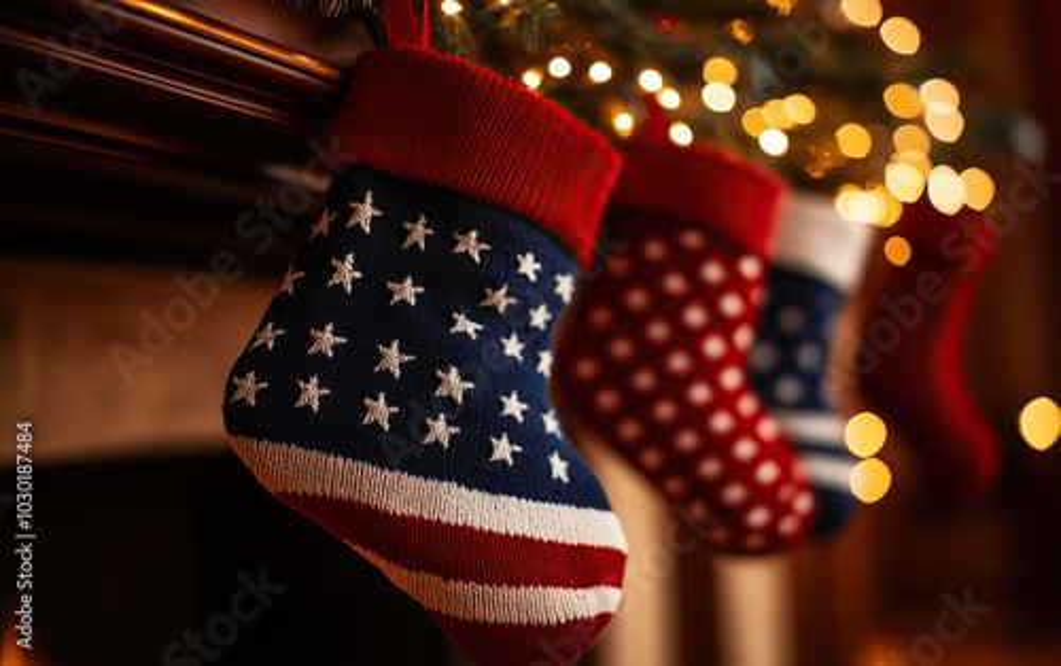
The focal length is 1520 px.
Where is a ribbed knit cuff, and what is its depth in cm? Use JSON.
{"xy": [478, 141], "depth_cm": 99.7}
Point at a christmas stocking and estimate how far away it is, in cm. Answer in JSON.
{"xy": [688, 344], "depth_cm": 128.8}
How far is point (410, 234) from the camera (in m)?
0.992
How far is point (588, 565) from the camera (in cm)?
96.9
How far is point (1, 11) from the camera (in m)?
0.843
